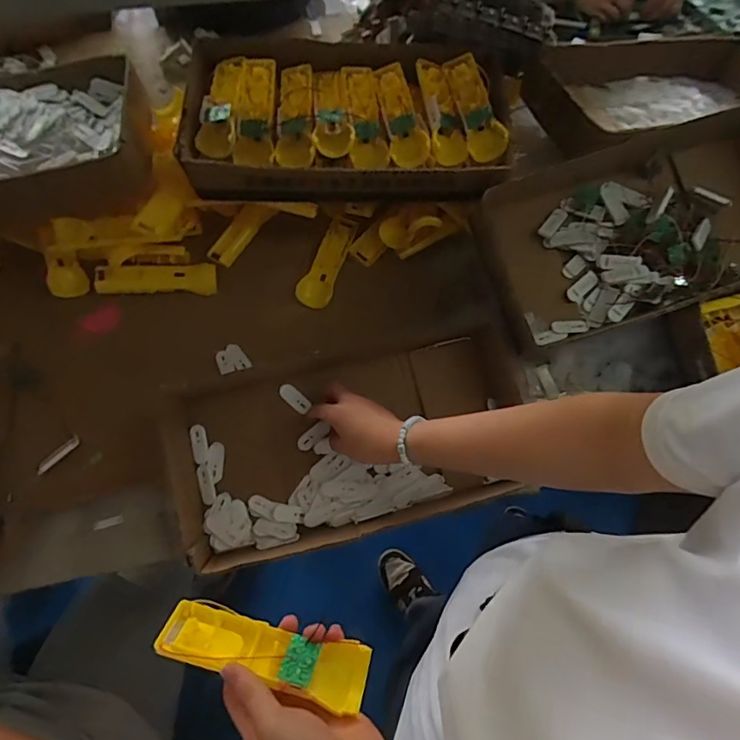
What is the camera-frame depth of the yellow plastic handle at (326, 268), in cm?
74.5
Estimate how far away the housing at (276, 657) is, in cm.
38.9
